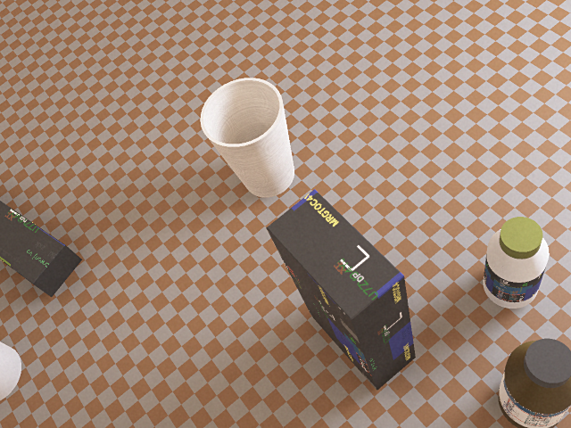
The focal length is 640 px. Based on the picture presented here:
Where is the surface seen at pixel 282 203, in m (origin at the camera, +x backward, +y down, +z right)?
(-0.671, -0.011, -0.003)

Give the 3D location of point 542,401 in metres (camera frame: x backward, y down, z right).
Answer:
(-0.448, 0.128, 0.175)

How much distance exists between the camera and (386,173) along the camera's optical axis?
662 millimetres

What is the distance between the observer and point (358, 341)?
0.446 metres

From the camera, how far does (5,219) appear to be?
0.691 m

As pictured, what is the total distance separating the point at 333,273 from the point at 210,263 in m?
0.257

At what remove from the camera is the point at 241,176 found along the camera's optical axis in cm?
64.4

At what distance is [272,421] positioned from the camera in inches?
22.26

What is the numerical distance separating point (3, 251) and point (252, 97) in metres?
0.311

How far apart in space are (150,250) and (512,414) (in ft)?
1.249

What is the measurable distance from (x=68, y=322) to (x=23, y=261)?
0.079 meters

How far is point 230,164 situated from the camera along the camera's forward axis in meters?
0.625

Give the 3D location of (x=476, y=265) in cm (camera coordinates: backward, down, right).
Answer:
(-59.5, 4.7, 17.4)

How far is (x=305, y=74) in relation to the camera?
0.749 m

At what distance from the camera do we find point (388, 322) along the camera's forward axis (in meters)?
0.454

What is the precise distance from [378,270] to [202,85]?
1.438 feet

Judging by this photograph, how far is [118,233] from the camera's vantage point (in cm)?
69.8
